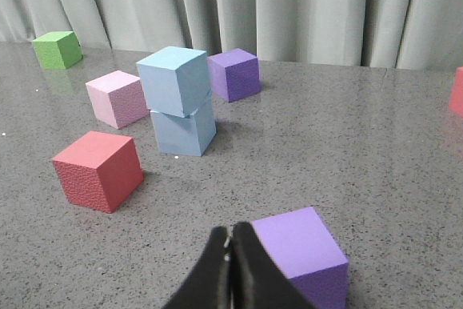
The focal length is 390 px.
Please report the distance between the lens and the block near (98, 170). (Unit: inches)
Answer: Approximately 15.6 in.
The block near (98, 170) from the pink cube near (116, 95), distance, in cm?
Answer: 19.2 cm
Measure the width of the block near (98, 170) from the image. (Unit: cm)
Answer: I'd put it at 8.6 cm.
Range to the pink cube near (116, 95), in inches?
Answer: Its depth is about 22.1 in.
